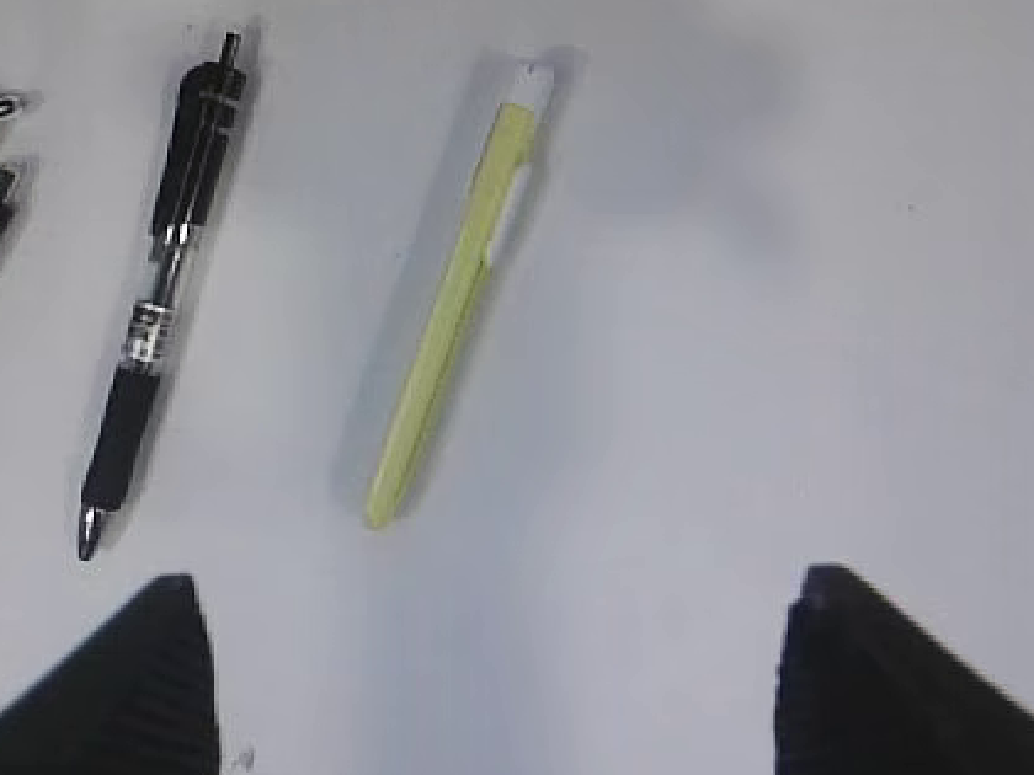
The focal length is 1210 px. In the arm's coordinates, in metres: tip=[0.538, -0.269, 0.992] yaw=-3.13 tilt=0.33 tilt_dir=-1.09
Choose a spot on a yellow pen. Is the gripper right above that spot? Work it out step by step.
Yellow pen: at (459, 313)
Going straight down, the gripper lands at: (588, 348)
Error right in the picture ~ -0.033 m
Error up in the picture ~ 0.009 m
Picture right, in the arm's axes = (cos(yaw), sin(yaw)) = (cos(-3.13), sin(-3.13)) = (-1.000, -0.012)
Picture up, in the arm's axes = (-sin(yaw), cos(yaw)) = (0.012, -1.000)
Move = error right * picture right + error up * picture up = -0.033 * (-1.000, -0.012) + 0.009 * (0.012, -1.000) = (0.033, -0.009) m
Goal = tip + move = (0.538, -0.269) + (0.033, -0.009) = (0.571, -0.278) m
Distance to move = sqrt(0.033**2 + (-0.009)**2) = 0.034 m
Lined up (within 0.02 m)? 0.034 >= 0.02, so no
